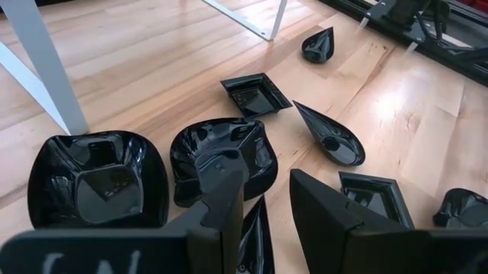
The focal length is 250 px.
Question: Would the gripper have to move left or right to meet the rounded lobed dish seen at column 221, row 155?
Answer: For the rounded lobed dish seen at column 221, row 155, it's left.

Question: How far am I from the teardrop dish seen at column 329, row 137, measured at the fingertips? Measure in centimeters.
Answer: My estimate: 17.7 centimetres.

Question: Would the hand remain short of the square dish seen at column 255, row 93 following a 50 centimetres forward move along its axis? Reply YES or NO.
Answer: NO

Question: In the camera on the hand, the square dish seen at column 255, row 93 is how much up or down from the gripper center line? Measure in centimeters.
Answer: That's 0.6 centimetres up, gripper frame.

Question: How far past the fingertips, in the pointing direction, is the rounded lobed dish seen at column 221, row 155? Measure in centimeters.
Answer: 11.0 centimetres in the pointing direction.

